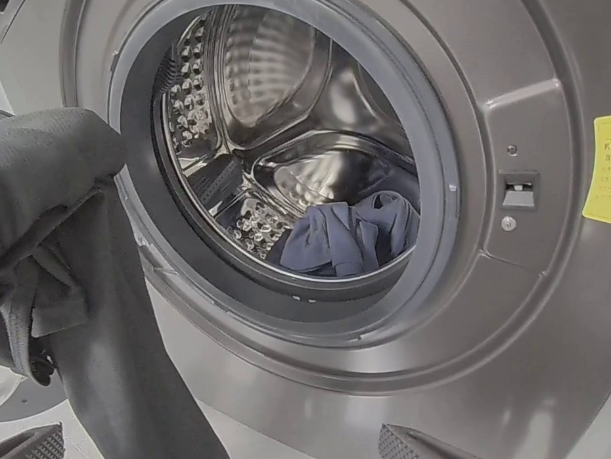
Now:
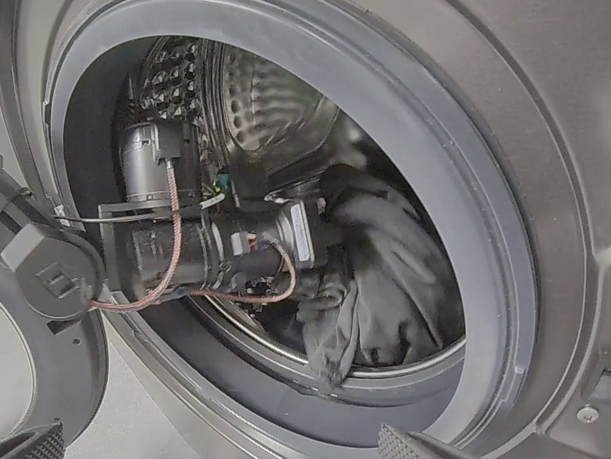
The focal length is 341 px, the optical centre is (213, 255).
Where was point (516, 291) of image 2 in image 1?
[439, 134]
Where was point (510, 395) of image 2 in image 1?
[454, 211]
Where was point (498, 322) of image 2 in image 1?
[434, 157]
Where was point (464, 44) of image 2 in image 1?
[396, 10]
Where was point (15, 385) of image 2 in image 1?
hidden
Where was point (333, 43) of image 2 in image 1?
[333, 11]
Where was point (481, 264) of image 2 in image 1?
[417, 120]
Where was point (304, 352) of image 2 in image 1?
[303, 274]
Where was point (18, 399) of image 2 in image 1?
hidden
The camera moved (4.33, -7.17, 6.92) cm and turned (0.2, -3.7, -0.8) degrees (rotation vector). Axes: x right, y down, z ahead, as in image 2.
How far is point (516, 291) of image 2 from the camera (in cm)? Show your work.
In image 1: (439, 134)
Lens distortion: too large to triangulate
Depth ≈ 7.7 cm
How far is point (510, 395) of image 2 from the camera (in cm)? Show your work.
In image 1: (454, 211)
Lens distortion: too large to triangulate
Depth ≈ 9.3 cm
